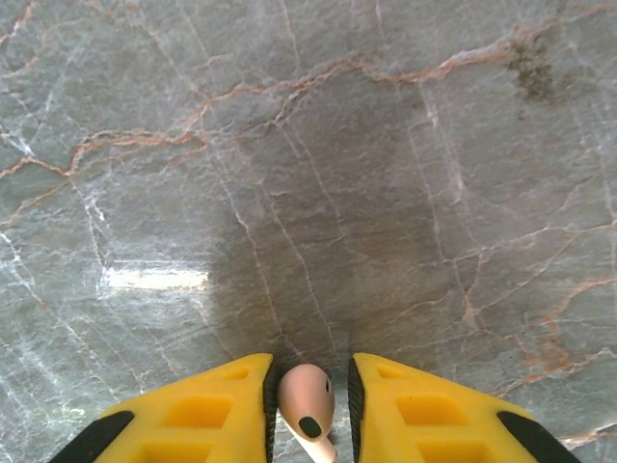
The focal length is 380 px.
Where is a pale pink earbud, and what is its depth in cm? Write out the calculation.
Pixel: (305, 390)
Opposite edges: (282, 414), (333, 412)
Size in pixels = sqrt((333 - 282)^2 + (414 - 412)^2) = 51 px
True size ≈ 1.2 cm
Distance from the camera = focal length * true size / size in pixels = 380 * 1.2 / 51 = 8.9 cm
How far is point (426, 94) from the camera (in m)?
0.070
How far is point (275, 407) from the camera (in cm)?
8.9
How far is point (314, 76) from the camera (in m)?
0.070
